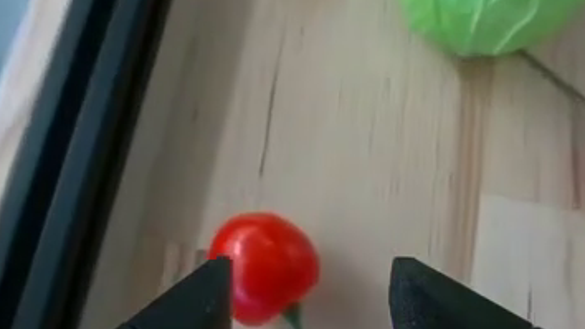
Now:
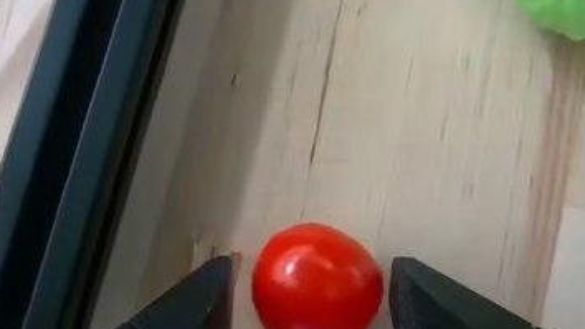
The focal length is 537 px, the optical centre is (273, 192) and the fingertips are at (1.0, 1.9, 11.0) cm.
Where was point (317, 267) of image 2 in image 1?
[258, 244]
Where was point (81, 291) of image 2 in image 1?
[71, 284]
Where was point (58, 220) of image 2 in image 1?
[47, 225]
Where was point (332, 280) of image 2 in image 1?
[271, 254]
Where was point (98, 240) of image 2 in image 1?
[85, 241]
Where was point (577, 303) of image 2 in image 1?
[499, 279]
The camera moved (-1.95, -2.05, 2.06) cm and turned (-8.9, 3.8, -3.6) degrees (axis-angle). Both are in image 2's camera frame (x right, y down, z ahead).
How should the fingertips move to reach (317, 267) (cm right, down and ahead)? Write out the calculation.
Match in image 1: (258, 244)
Lens distortion: small
With the camera's turn undone = (258, 244) rotated by (8.9, -3.8, 3.6) degrees = (222, 158)
Parallax in y = 158 - 267 = -109 px
Pixels from centre = 158 - 192 = -34 px
Depth = (focal length · move down - pixels from centre · move ahead) / parallax = (537 · (-2.05) - (-34) · 2.06) / (-109) = (-1100.85 - (-70.04)) / (-109) = -1030.81 / (-109) = 9.5 cm
Right of the camera = (x - centre x) · depth / focal length = (317 - 273) · 9.5 / 537 = 0.8 cm
Down from the camera = (y - centre y) · depth / focal length = (267 - 192) · 9.5 / 537 = 1.3 cm
Offset = (right, down, depth) - fingertips = (0.8, 1.3, 9.5) - (1.0, 1.9, 11.0) = (-0.2, -0.6, -1.5) cm
Between the fingers? maybe
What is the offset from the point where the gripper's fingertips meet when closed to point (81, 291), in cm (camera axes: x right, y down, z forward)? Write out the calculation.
Match in image 1: (71, 284)
Lens distortion: small
With the camera's turn undone = (71, 284) rotated by (8.9, -3.8, 3.6) degrees = (29, 187)
Parallax in y = 187 - 291 = -104 px
Pixels from centre = 187 - 192 = -5 px
Depth = (focal length · move down - pixels from centre · move ahead) / parallax = (537 · (-2.05) - (-5) · 2.06) / (-104) = (-1100.85 - (-10.3)) / (-104) = -1090.55 / (-104) = 10.5 cm
Right of the camera = (x - centre x) · depth / focal length = (81 - 273) · 10.5 / 537 = -3.8 cm
Down from the camera = (y - centre y) · depth / focal length = (291 - 192) · 10.5 / 537 = 1.9 cm
Offset = (right, down, depth) - fingertips = (-3.8, 1.9, 10.5) - (1.0, 1.9, 11.0) = (-4.8, 0.0, -0.5) cm
Between the fingers? maybe
